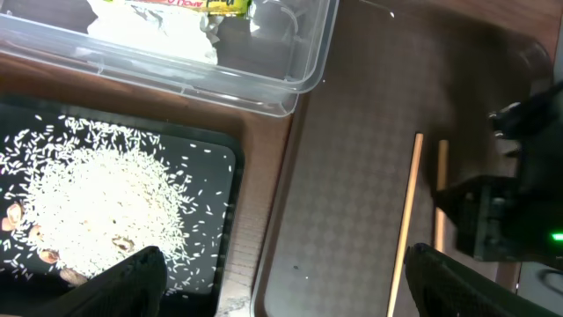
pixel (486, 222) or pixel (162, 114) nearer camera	pixel (486, 222)
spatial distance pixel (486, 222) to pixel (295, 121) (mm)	196
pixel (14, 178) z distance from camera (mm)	280
